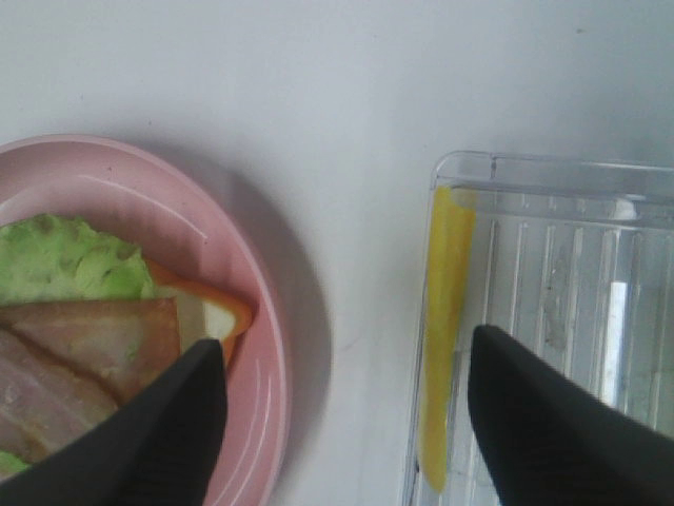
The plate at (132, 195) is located 16.7 centimetres from the end effector's fingertips.
